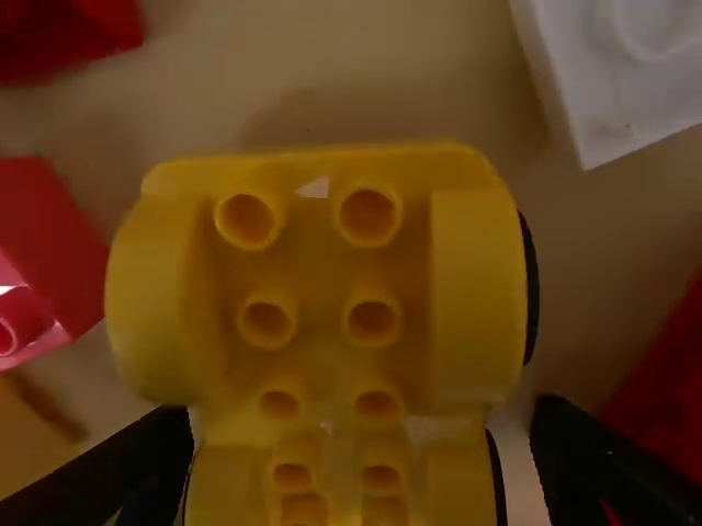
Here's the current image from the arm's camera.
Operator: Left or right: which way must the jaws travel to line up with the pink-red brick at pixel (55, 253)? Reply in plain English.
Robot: To center on the pink-red brick at pixel (55, 253), the arm must translate left.
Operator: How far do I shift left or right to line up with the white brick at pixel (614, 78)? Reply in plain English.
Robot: The TCP must translate sideways to align with the white brick at pixel (614, 78), by 36 millimetres to the right.
